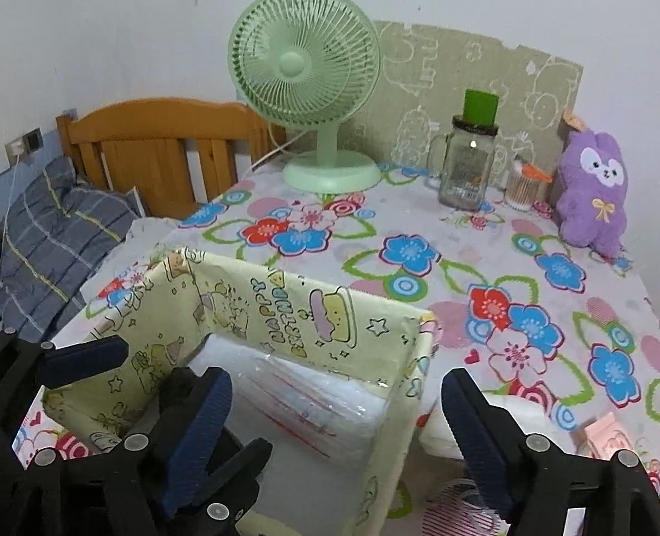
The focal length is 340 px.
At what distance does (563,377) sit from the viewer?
0.261 m

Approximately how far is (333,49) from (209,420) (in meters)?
0.422

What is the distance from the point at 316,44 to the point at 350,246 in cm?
26.4

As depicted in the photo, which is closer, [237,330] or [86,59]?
[237,330]

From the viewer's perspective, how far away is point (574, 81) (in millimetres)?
416

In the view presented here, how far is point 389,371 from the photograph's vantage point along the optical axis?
0.230 m

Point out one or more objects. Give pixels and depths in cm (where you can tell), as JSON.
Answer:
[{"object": "white soft pack", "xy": [516, 415]}, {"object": "purple plush toy", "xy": [594, 193], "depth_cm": 40.7}, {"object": "glass jar mug", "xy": [466, 176]}, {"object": "clear plastic-wrapped white pack", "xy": [316, 409]}, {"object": "yellow cartoon-print fabric box", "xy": [394, 387]}, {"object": "green desk fan", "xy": [308, 76], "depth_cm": 39.1}]

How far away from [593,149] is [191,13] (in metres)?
0.858

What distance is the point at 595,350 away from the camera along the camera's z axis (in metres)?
0.282

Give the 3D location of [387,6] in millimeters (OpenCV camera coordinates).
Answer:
(99, -466, 472)

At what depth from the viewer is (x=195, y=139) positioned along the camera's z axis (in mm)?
752

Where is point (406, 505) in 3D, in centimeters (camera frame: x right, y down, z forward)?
(5.1, 16.0, 18.7)

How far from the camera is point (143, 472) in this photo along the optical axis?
0.060 m

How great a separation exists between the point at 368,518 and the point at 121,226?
3.056ft

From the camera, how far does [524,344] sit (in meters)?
0.296

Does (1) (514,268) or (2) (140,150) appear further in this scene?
(2) (140,150)

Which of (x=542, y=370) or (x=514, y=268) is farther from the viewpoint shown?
(x=514, y=268)

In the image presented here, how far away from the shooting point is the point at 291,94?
41.4 cm
